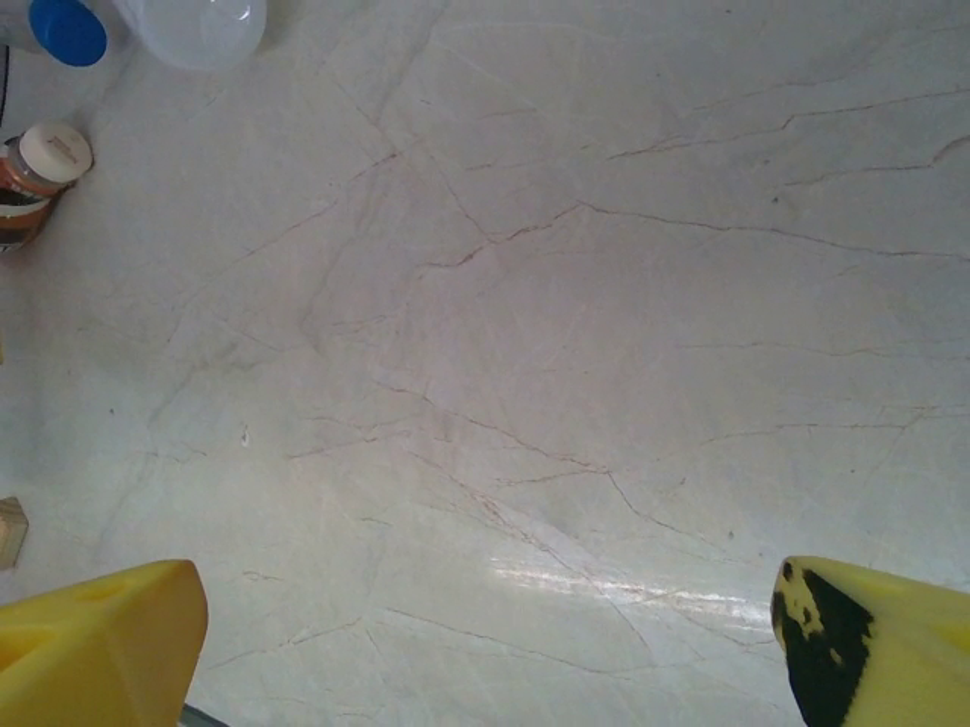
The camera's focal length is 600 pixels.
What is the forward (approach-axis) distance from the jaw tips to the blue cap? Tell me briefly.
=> About 27.3 cm along the axis.
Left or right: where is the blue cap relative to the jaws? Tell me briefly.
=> Left, I think.
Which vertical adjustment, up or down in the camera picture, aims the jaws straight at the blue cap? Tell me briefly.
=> Looks like up.
